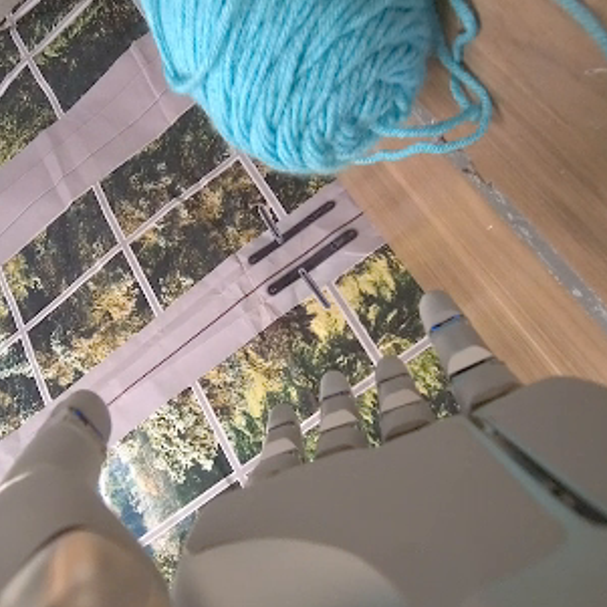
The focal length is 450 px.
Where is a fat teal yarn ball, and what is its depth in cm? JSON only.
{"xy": [299, 43], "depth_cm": 16.7}
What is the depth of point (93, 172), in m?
0.68
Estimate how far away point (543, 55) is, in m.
0.16
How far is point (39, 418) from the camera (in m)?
0.62
